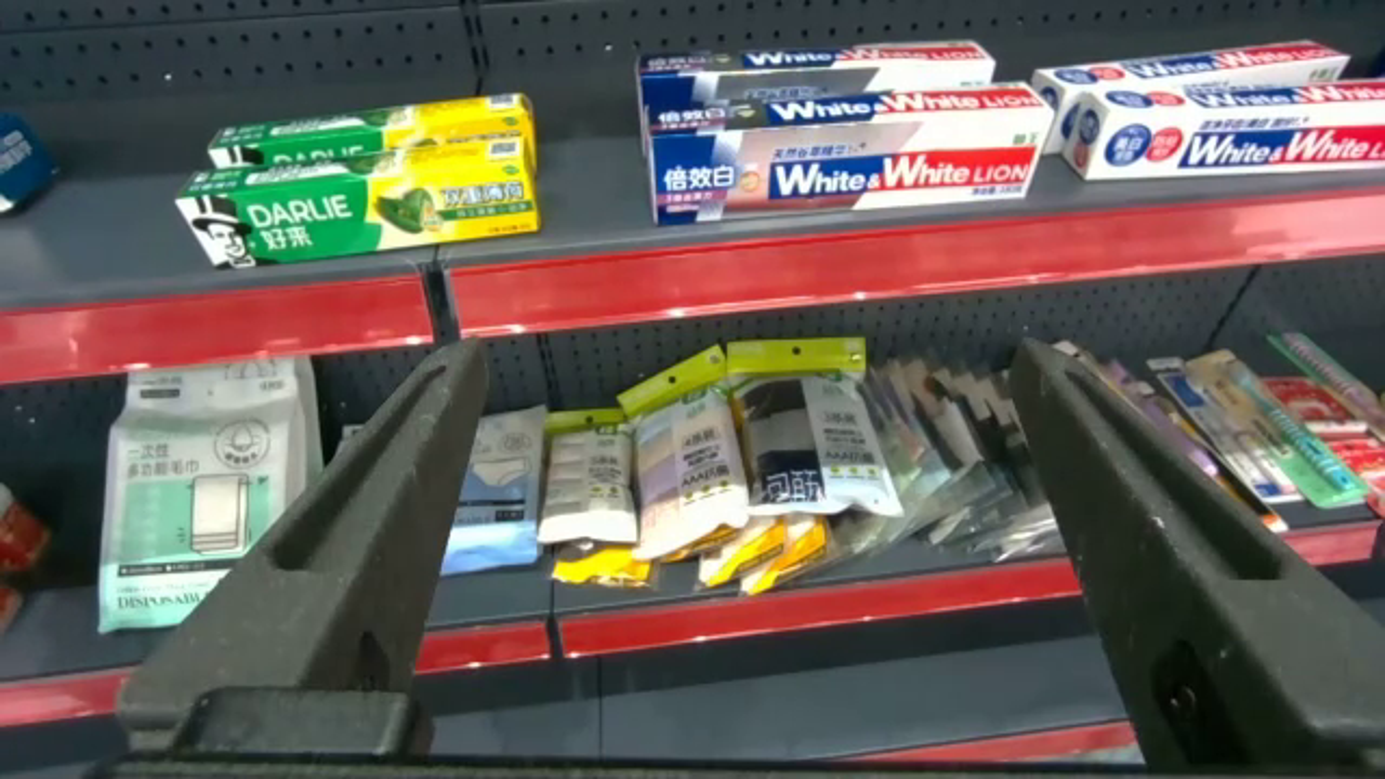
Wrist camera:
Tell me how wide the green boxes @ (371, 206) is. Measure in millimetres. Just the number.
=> 50
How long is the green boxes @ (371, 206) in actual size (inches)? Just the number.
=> 7
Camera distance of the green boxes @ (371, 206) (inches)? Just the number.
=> 15
